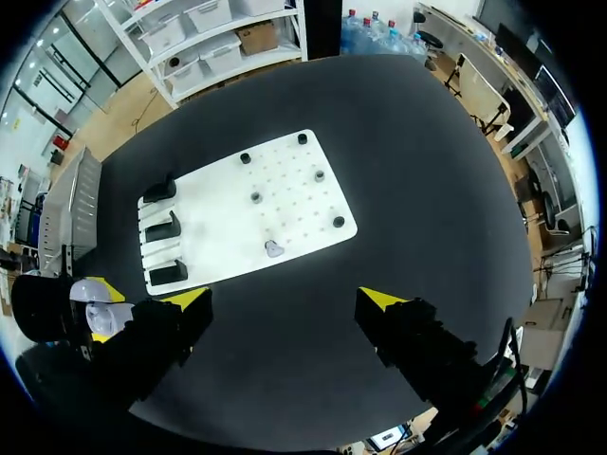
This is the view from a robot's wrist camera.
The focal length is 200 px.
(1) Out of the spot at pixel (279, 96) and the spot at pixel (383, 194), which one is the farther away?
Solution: The spot at pixel (279, 96)
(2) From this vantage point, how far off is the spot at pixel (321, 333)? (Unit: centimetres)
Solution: Approx. 20.3 cm
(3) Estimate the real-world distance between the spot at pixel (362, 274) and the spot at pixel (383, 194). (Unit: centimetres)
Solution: Approx. 10.3 cm
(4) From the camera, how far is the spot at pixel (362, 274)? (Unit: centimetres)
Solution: Approx. 21.4 cm
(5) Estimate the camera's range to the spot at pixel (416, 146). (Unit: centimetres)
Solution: Approx. 24.7 cm
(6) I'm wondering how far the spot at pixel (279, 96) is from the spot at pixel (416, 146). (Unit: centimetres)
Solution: Approx. 23.6 cm
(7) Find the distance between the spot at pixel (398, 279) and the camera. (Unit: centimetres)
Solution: Approx. 20.8 cm
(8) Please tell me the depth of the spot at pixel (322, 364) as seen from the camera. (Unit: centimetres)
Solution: Approx. 19.3 cm
